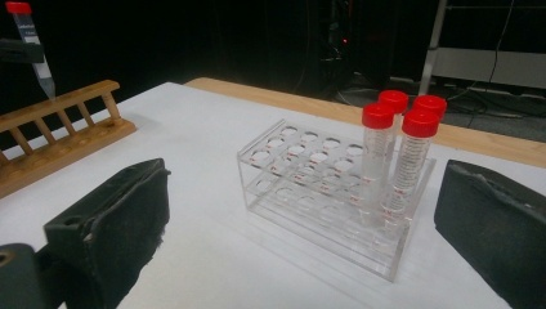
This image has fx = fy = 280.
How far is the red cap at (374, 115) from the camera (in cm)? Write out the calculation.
True size ≈ 2.0 cm
Opposite edges: (362, 115), (393, 115)
Size in the image = 393 - 362 = 31 px
Depth = focal length · true size / size in the image = 280 · 2.0 / 31 = 18.1 cm
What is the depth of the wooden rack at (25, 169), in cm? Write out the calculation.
True size ≈ 8.8 cm
Opposite edges: (41, 103), (70, 162)
Size in the image = √((70 - 41)² + (162 - 103)²) = 66 px
Depth = focal length · true size / size in the image = 280 · 8.8 / 66 = 37.3 cm
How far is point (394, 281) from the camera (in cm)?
22.2
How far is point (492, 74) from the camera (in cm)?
138.7
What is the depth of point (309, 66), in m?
1.59
